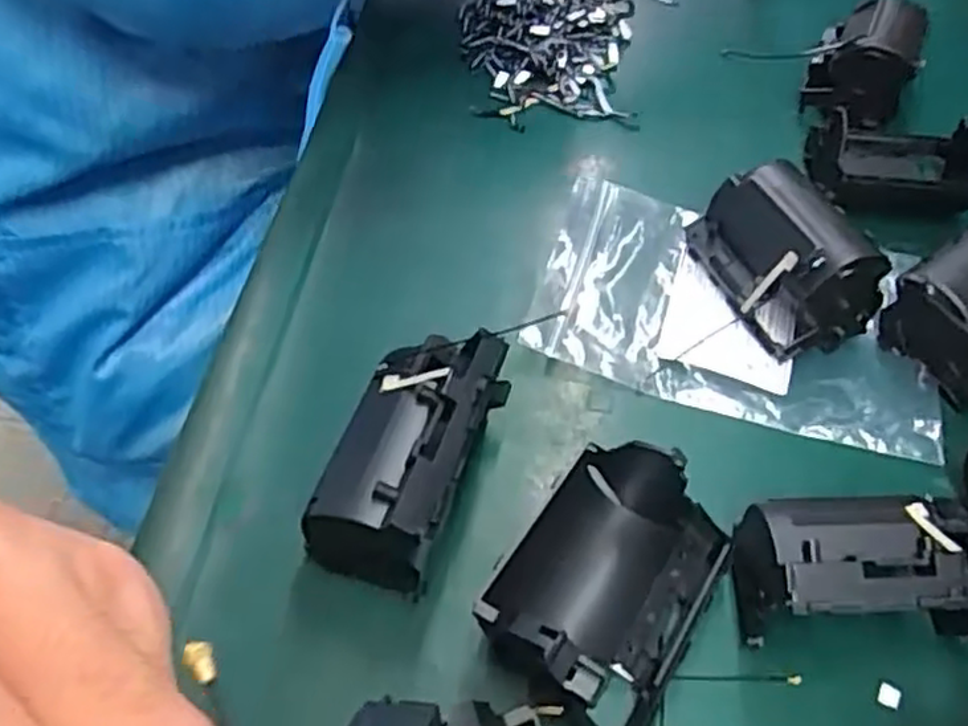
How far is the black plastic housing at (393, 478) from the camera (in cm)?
25.8
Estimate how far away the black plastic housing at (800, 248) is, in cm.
33.1
